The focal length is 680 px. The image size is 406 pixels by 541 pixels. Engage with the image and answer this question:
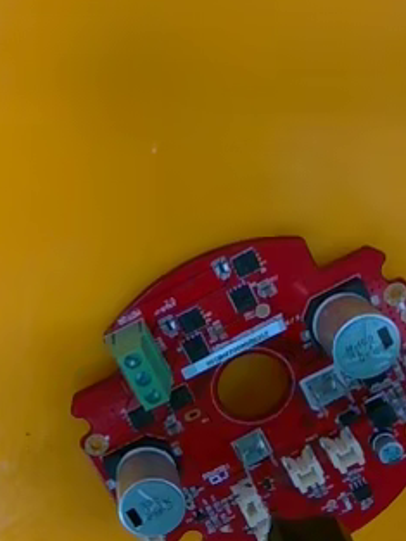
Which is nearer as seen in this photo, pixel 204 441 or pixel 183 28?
pixel 183 28

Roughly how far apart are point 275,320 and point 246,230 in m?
0.023

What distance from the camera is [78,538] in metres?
0.196

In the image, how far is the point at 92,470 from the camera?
186 mm

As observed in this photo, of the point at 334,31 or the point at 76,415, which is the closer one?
the point at 334,31

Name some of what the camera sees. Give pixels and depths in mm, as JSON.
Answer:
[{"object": "round red circuit board", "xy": [258, 400], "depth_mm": 180}]

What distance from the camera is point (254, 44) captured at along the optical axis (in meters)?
0.145

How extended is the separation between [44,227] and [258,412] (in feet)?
0.243

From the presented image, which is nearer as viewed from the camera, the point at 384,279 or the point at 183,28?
the point at 183,28

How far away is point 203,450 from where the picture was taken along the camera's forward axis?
0.585 ft

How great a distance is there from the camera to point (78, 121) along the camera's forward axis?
143 millimetres

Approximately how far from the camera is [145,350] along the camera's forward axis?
6.08 inches

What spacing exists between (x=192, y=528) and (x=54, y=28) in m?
0.131

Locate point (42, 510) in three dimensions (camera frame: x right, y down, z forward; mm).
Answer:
(-44, 66, 188)

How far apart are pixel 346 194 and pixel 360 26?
0.128 feet

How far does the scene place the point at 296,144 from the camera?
0.158 metres

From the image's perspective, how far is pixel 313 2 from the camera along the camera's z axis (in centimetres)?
14.5

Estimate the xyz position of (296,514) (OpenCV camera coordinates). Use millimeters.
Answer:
(24, 64, 189)
